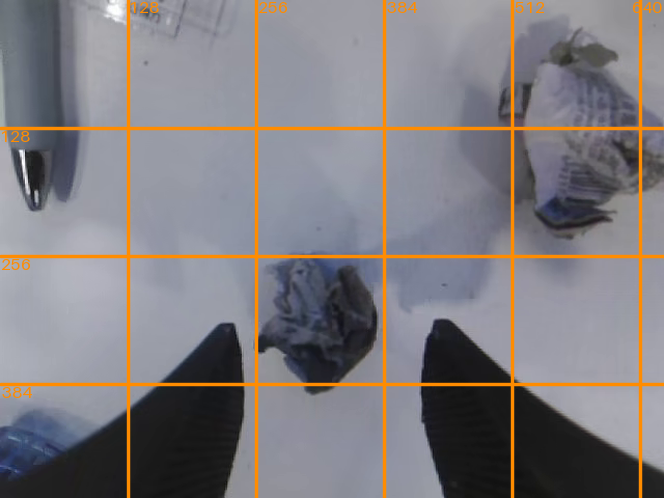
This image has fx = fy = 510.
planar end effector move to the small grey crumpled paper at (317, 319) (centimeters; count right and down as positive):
[-0.2, -0.5]
